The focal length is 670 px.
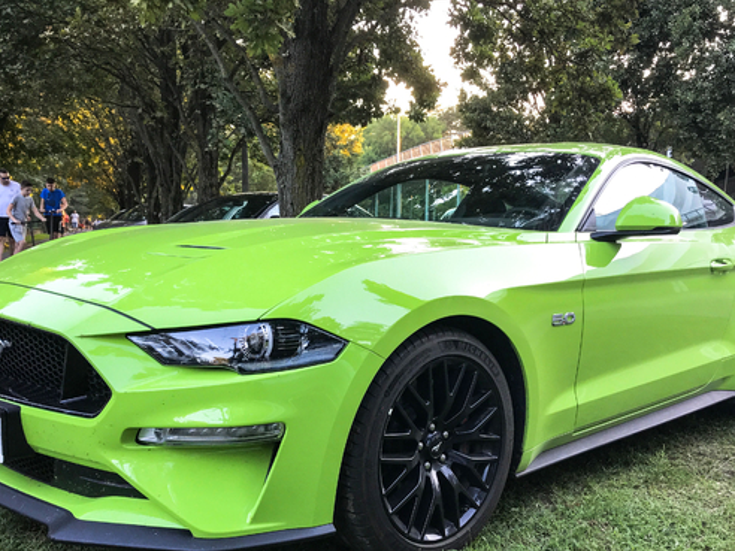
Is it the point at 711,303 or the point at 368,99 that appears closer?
the point at 711,303

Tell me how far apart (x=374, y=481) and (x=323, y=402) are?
313 mm

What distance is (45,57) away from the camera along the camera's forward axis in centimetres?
1279

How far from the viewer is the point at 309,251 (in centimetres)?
219

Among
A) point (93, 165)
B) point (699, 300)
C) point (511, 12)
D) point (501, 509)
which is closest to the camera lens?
point (501, 509)

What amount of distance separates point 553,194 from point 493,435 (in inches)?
44.6

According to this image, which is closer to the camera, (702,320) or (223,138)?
(702,320)

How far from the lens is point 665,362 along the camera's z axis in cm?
296

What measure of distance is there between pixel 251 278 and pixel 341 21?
5952 millimetres

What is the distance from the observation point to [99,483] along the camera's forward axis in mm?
1911

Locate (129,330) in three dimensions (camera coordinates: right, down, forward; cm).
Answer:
(-65, 15, 183)

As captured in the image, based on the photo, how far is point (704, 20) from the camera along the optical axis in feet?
52.8

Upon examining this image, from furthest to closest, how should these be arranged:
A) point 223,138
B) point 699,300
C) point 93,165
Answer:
point 93,165
point 223,138
point 699,300

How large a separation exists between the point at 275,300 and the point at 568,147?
1.97 metres

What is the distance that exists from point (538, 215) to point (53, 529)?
6.81 ft

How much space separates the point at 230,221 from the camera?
3082mm

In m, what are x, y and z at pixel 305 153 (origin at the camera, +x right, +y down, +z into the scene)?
(-0.65, -1.28, 7.08)

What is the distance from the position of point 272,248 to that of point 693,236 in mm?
2122

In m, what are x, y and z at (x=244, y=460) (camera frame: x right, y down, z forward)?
(-0.33, 0.50, 1.81)

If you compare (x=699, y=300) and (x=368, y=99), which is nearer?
(x=699, y=300)

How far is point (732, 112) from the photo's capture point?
1477 cm

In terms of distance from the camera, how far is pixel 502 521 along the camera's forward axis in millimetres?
2485

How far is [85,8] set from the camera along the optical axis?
12262 mm
